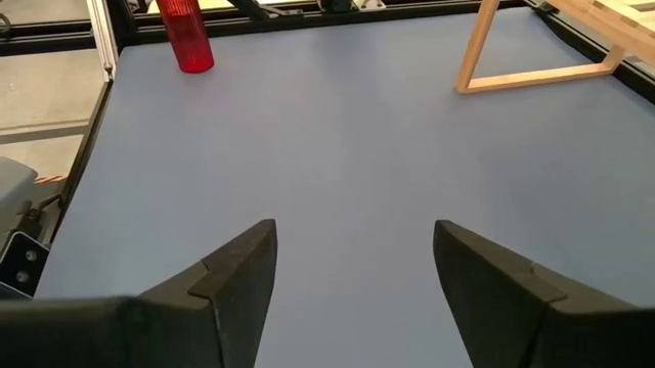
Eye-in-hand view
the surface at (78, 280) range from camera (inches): 11
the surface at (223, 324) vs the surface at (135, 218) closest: surface at (223, 324)
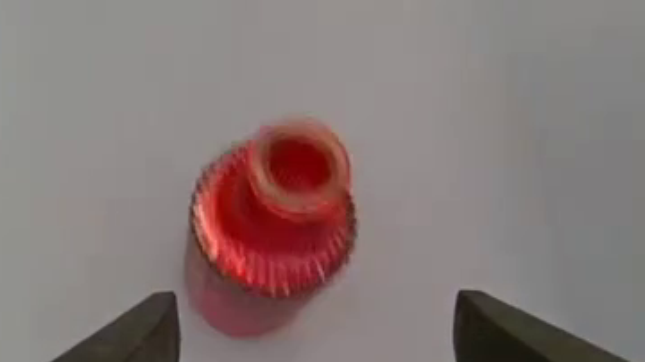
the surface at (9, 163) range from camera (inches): 11
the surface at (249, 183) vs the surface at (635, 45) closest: surface at (249, 183)
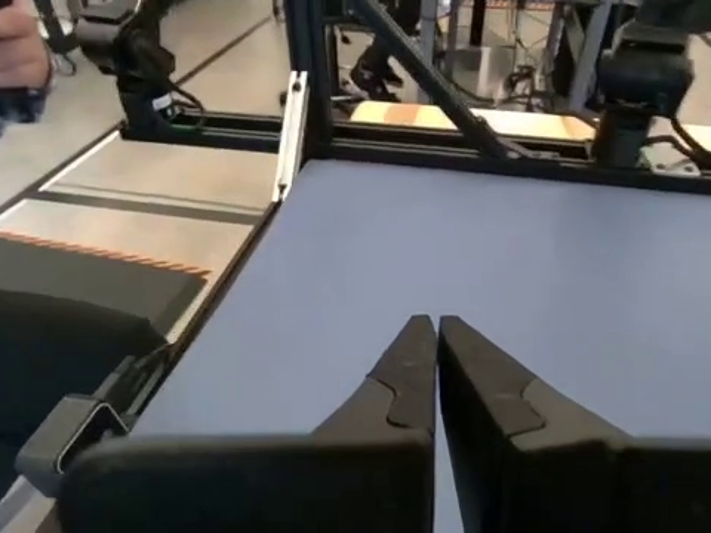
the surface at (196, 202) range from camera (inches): 83
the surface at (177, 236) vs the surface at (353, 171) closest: surface at (353, 171)
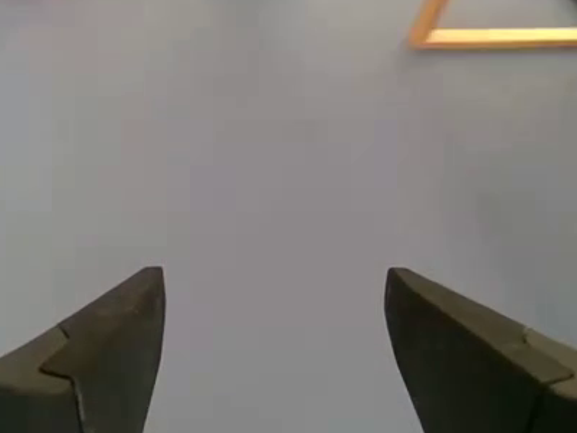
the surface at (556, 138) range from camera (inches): 17
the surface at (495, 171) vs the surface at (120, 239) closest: surface at (120, 239)
